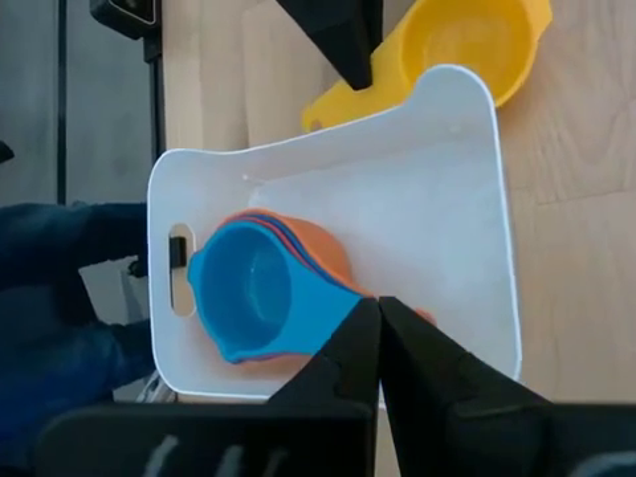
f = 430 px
Prompt: How far does the spot at (122, 155) lie from the point of view of this shot?
Response: About 159.6 centimeters

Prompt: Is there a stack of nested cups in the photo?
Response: Yes, there is a stack of nested cups.

Prompt: In this picture, how far from the camera is the light blue cup @ (255, 294)?
Response: About 25.0 centimeters

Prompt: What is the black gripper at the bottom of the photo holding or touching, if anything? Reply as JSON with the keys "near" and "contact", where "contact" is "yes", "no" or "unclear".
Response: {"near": "handles of the cups in the bin", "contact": "unclear"}

Prompt: How far is the spot at (482, 237) from me, looking through this camera?
Response: About 22.5 centimeters

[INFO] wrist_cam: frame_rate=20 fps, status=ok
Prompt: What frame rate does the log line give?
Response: 20 fps

Prompt: dist the spot at (274, 255) to the spot at (159, 66)?
Response: About 24.1 centimeters

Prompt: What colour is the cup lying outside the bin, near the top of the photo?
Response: Yellow

